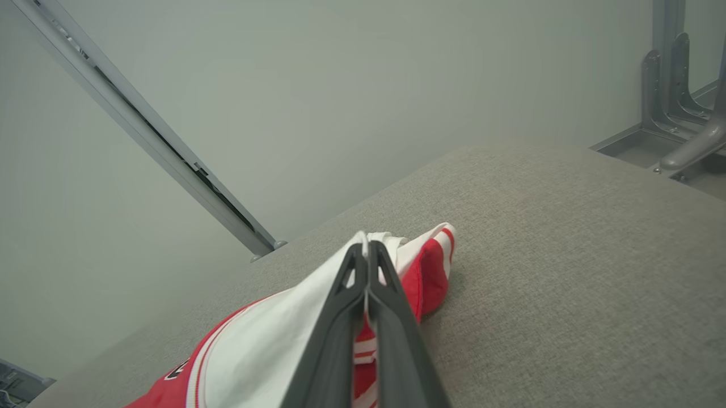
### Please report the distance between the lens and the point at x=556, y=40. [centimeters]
about 52.1 cm

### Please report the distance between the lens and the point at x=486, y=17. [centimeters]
about 49.4 cm

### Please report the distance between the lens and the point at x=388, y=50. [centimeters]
about 51.3 cm

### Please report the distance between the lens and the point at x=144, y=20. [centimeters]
about 45.2 cm

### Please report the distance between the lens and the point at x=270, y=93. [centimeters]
about 53.4 cm

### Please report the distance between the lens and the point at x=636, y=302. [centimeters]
about 14.9 cm

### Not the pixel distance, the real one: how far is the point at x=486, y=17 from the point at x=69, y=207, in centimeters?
about 93.2 cm

